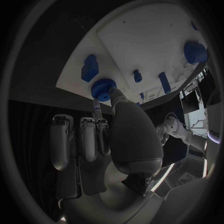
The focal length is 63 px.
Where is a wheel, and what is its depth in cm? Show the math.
Position in the image: (104, 88)
Edge pixels: (97, 98), (108, 78)
Span in the image = sqrt((108 - 97)**2 + (98 - 78)**2) = 23 px
True span ~ 4.5 cm
Depth = focal length * true span / span in the image = 63 * 4.5 / 23 = 12.3 cm
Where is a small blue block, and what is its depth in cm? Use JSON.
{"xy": [89, 68], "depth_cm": 6.2}
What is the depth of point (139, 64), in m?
0.080
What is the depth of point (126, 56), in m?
0.067
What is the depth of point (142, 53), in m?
0.063
